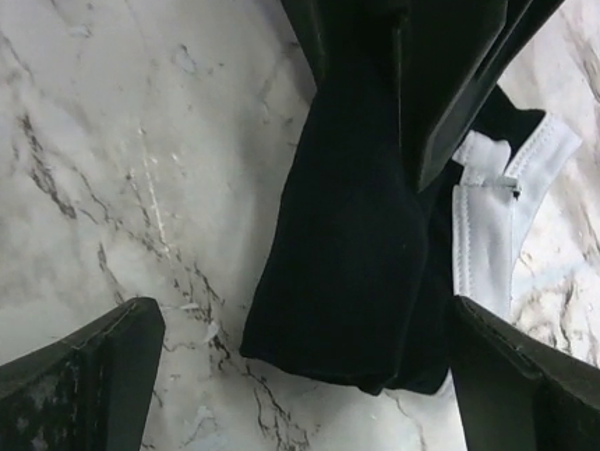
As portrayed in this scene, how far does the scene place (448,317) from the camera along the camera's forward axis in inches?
5.66

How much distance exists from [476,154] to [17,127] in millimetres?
139

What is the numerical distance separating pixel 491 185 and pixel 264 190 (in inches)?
2.99

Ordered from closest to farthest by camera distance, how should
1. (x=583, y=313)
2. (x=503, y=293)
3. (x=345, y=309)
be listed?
(x=345, y=309)
(x=503, y=293)
(x=583, y=313)

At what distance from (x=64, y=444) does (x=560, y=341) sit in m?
0.19

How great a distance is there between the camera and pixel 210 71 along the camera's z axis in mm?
174

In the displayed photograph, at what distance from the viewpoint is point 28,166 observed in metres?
0.15

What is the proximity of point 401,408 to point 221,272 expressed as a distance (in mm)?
76

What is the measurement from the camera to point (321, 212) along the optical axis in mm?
151

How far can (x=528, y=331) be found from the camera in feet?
0.68

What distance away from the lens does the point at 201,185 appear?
6.60 inches

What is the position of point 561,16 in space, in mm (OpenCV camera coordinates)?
(117, -94, 240)

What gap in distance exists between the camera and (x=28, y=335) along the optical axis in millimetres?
144

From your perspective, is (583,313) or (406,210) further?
(583,313)

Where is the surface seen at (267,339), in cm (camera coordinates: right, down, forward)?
(-0.9, 3.2, 15.4)

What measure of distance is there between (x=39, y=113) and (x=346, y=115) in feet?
0.28

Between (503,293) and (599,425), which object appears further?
(503,293)

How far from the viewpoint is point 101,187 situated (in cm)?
15.7

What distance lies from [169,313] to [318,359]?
0.148ft

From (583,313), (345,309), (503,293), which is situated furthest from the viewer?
(583,313)

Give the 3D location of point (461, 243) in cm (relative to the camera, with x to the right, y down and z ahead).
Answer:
(5.0, 0.6, 16.8)

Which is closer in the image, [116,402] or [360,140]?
[116,402]

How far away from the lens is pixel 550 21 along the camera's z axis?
0.778 feet
